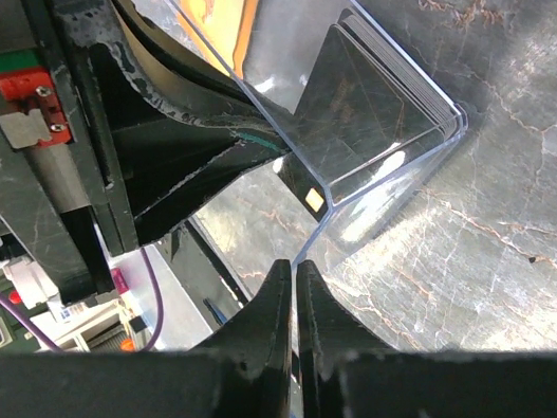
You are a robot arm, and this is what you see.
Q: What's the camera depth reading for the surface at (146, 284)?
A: 0.704 meters
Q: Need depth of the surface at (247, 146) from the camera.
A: 0.174 meters
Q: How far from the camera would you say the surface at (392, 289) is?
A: 0.215 meters
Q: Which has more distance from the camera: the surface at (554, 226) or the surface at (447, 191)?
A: the surface at (447, 191)
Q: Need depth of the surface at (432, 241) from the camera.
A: 0.181 meters
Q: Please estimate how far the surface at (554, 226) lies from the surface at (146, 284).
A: 0.645 meters
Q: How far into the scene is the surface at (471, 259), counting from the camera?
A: 0.167 meters
